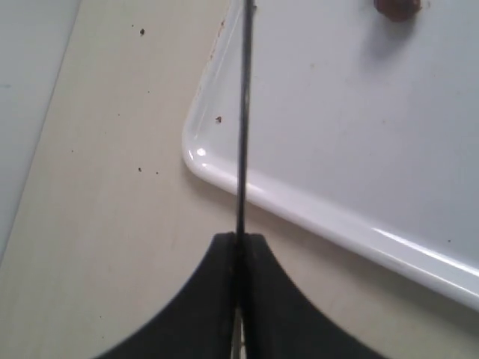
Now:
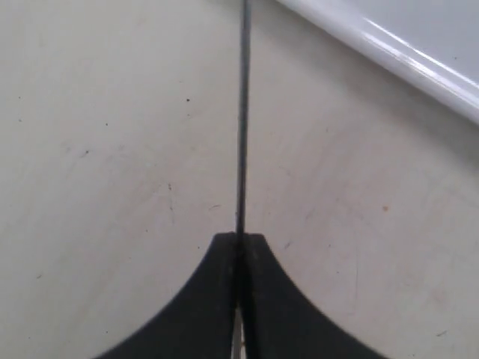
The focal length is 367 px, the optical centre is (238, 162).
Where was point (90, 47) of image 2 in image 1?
[143, 268]
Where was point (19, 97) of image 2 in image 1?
[101, 317]
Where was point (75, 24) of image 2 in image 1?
[130, 250]
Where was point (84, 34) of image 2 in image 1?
[137, 258]
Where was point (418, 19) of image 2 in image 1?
[400, 206]
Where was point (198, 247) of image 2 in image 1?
out of view
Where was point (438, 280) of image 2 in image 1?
out of view
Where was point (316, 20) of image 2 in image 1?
[307, 225]
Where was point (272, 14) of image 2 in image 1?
[272, 219]
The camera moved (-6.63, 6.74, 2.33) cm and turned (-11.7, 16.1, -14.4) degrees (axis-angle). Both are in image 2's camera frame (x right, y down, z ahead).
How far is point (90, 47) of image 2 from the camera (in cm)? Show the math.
Match in image 1: (143, 268)
Lens distortion: small
Without the rotation = (143, 268) rotated by (11.7, -16.1, 14.4) degrees = (10, 156)
Parallax in y = 156 − 47 = 109 px
Pixels from centre = 156 − 162 = -6 px
Depth = (focal length × move down − pixels from centre × move ahead) / parallax = (367 × 6.74 − (-6) × 2.33) / 109 = (2473.58 − (-13.98)) / 109 = 2487.56 / 109 = 22.8 cm
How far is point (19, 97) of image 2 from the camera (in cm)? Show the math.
Match in image 1: (101, 317)
Lens distortion: small
Without the rotation = (101, 317) rotated by (11.7, -16.1, 14.4) degrees = (-52, 198)
Parallax in y = 198 − 97 = 101 px
Pixels from centre = 198 − 162 = 36 px
Depth = (focal length × move down − pixels from centre × move ahead) / parallax = (367 × 6.74 − 36 × 2.33) / 101 = (2473.58 − 83.88) / 101 = 2389.7 / 101 = 23.7 cm
